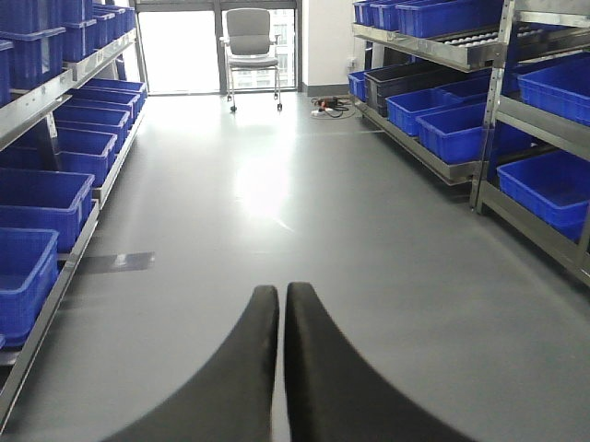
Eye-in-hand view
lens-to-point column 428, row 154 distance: 2.4 meters
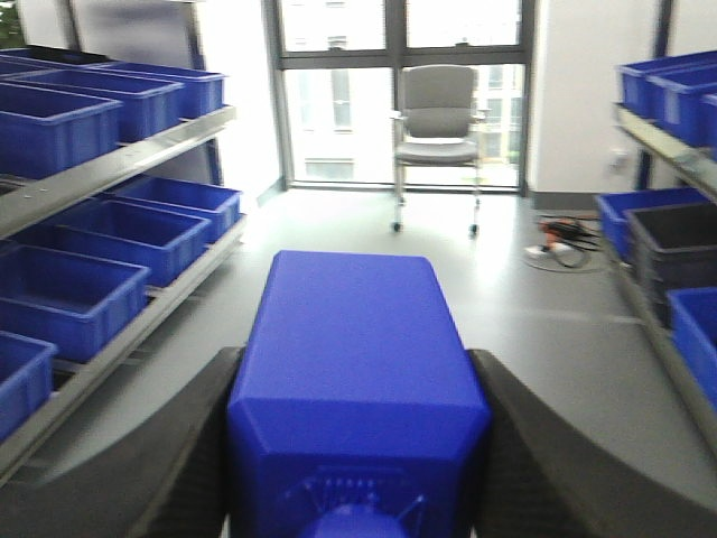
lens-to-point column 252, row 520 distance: 0.1 meters
